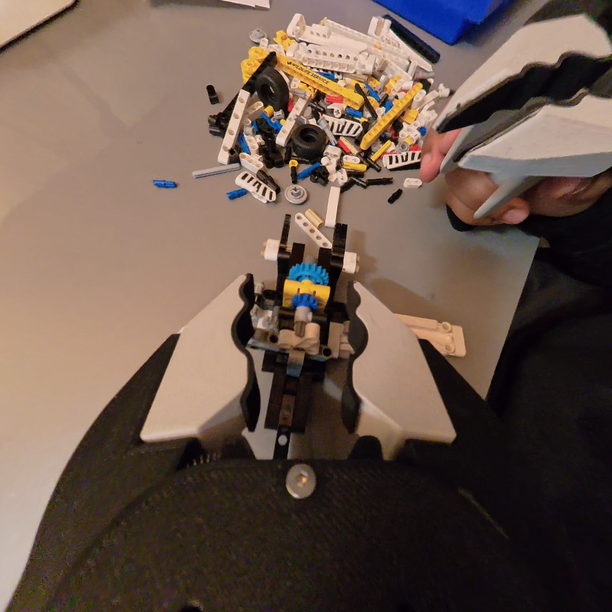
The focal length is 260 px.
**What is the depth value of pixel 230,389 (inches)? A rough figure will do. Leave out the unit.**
3

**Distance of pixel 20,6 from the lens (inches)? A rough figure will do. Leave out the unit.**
10

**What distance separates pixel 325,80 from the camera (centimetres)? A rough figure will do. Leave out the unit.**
24

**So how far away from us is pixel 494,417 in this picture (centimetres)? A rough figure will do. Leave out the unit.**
7

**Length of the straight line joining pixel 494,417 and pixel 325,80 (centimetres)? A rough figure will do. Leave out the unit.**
30

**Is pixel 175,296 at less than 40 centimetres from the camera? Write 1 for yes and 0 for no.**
1

